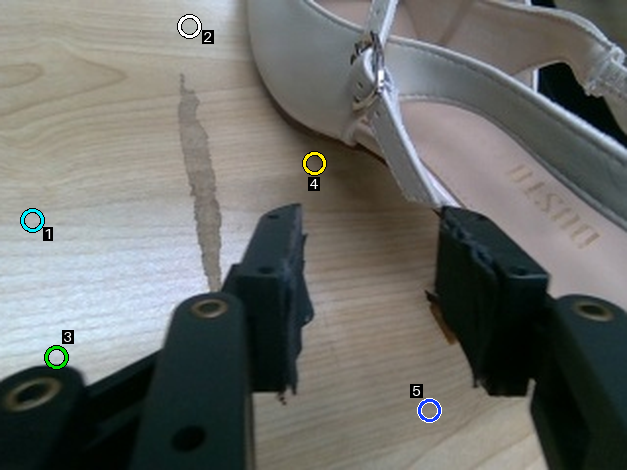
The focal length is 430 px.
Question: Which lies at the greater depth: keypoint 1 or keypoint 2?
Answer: Keypoint 2 is further.

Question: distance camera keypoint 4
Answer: Roughly 16.1 cm.

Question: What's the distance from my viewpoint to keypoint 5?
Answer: Looks like 14.2 cm.

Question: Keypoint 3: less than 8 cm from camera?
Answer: no

